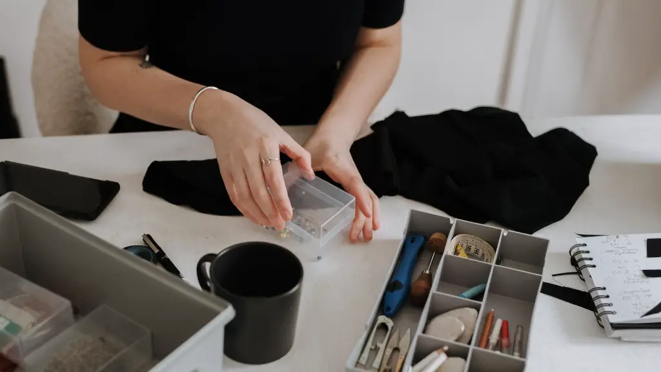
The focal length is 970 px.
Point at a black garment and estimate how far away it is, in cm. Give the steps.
Pixel: (437, 170)
Opposite edges: (142, 180), (596, 157)
Apparent size = √((596 - 142)² + (180 - 157)²) = 455 px
Real size ≈ 53.1 cm
Depth = focal length × real size / apparent size = 970 × 53.1 / 455 = 113.2 cm
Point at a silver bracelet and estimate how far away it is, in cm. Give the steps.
Pixel: (193, 106)
Opposite edges: (191, 130), (204, 86)
Apparent size = √((204 - 191)² + (130 - 86)²) = 46 px
Real size ≈ 5.0 cm
Depth = focal length × real size / apparent size = 970 × 5.0 / 46 = 105.4 cm
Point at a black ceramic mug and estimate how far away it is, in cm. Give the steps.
Pixel: (256, 298)
Opposite edges: (244, 243), (270, 362)
Apparent size = √((270 - 244)² + (362 - 243)²) = 122 px
Real size ≈ 10.9 cm
Depth = focal length × real size / apparent size = 970 × 10.9 / 122 = 86.7 cm
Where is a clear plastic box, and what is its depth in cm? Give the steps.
Pixel: (315, 207)
Opposite edges: (288, 162), (333, 236)
Apparent size = √((333 - 288)² + (236 - 162)²) = 87 px
Real size ≈ 9.1 cm
Depth = focal length × real size / apparent size = 970 × 9.1 / 87 = 101.5 cm
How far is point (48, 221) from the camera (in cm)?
86.5
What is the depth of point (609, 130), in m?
1.28
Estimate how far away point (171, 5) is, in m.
1.15
